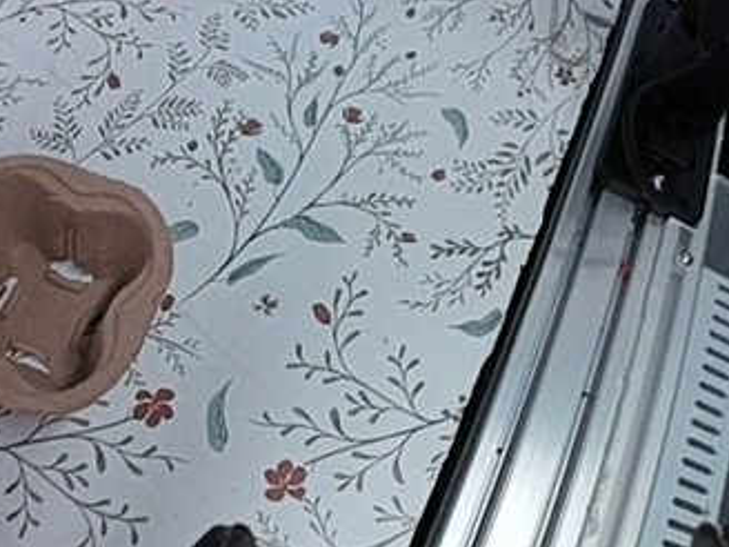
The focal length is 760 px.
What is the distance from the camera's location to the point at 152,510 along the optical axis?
0.960 feet

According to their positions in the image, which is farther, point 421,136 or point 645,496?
point 421,136

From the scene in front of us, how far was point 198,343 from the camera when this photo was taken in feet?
1.08

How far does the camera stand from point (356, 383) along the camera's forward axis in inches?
13.16

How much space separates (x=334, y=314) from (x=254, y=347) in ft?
0.13

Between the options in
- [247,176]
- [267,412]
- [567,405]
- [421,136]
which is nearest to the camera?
[267,412]

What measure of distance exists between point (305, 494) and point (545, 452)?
0.11 m

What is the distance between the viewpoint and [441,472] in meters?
0.32

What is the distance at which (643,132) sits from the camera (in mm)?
419

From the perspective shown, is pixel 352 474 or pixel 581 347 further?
pixel 581 347

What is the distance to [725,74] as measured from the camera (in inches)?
14.92

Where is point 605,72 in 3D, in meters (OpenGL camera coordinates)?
(0.159, 0.132, -0.470)

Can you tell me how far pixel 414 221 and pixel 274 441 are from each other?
0.13 metres

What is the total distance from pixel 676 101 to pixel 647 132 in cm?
2.8

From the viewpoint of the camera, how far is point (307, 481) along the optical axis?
1.018ft

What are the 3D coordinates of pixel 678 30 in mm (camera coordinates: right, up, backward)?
(182, 141, -398)

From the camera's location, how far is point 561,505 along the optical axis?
32.3 centimetres

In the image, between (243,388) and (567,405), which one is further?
(567,405)

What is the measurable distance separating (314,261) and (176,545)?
0.477 feet

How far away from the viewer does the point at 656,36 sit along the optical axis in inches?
16.92

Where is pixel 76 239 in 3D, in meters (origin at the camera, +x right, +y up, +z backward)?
(-0.125, 0.012, -0.314)

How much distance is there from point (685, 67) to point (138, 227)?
306 mm

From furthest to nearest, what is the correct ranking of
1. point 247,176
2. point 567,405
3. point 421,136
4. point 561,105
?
point 561,105 → point 421,136 → point 247,176 → point 567,405
